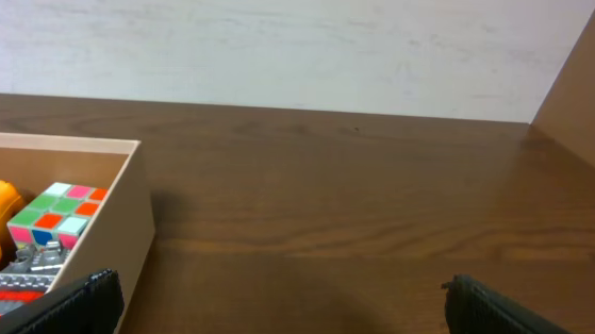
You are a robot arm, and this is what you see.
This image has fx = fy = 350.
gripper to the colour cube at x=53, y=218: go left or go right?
left

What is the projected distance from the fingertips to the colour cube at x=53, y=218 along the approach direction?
Looks like 14.0 centimetres.

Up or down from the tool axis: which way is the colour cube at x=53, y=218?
Go down.

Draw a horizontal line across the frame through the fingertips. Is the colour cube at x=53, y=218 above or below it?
The colour cube at x=53, y=218 appears above the fingertips in the frame.

